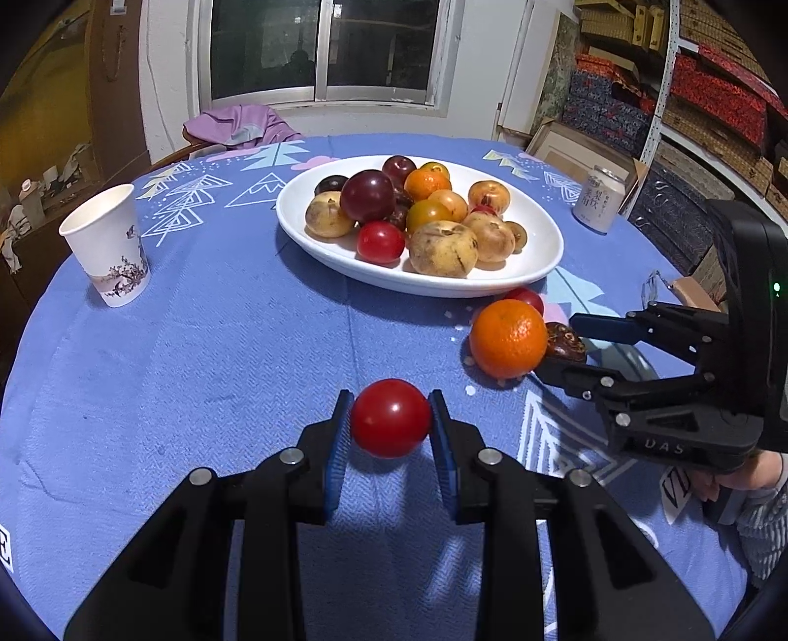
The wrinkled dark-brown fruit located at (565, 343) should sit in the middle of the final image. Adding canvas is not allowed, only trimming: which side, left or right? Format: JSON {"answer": "left"}
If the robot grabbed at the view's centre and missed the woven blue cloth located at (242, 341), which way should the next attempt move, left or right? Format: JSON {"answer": "left"}
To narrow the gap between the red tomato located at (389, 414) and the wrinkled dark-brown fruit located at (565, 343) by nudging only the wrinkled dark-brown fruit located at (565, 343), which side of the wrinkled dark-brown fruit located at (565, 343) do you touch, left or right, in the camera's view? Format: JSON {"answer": "right"}
